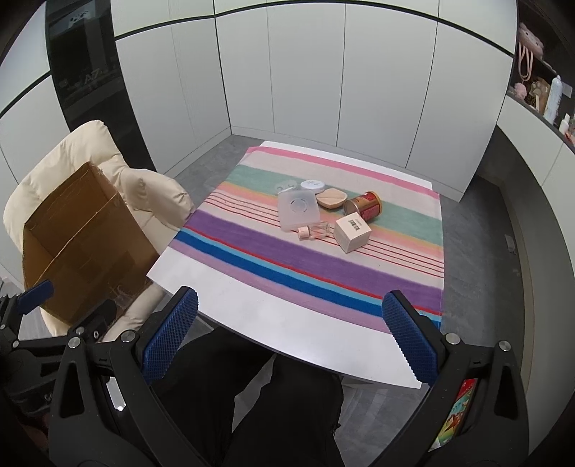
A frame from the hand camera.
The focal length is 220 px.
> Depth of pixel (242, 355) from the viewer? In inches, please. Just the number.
13.6
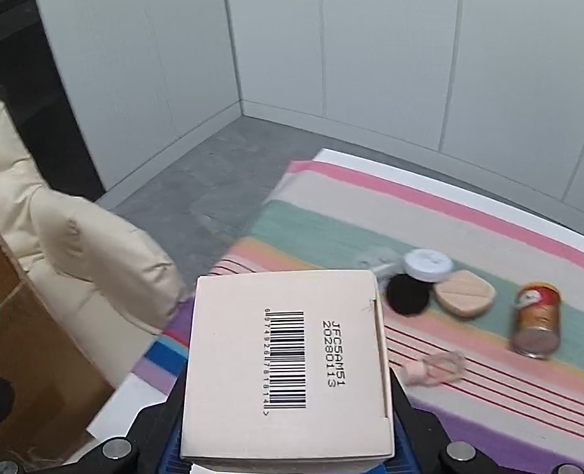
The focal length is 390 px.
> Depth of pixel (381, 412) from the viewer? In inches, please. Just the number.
3.1
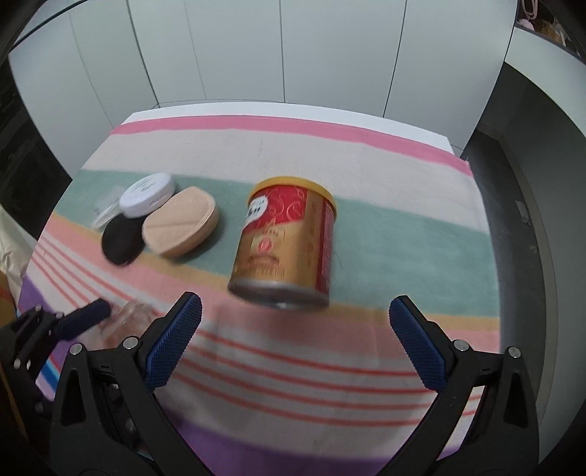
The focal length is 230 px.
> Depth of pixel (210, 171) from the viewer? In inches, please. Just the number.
8.0
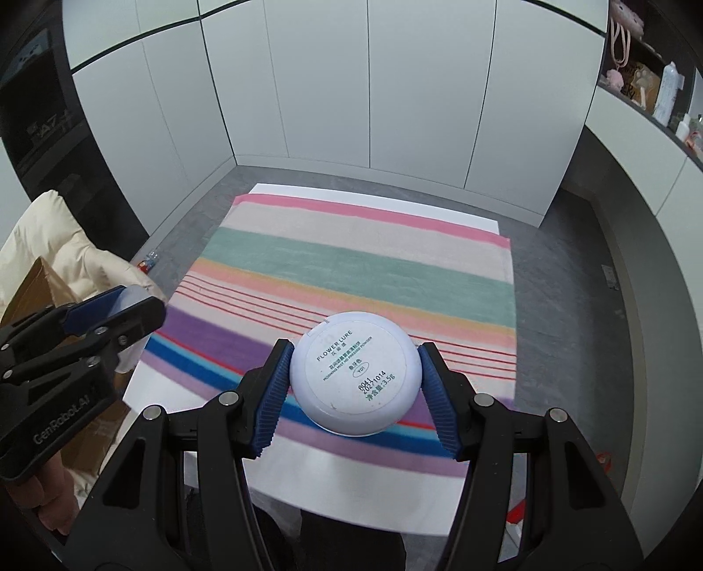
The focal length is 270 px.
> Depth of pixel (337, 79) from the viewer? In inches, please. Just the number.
36.4
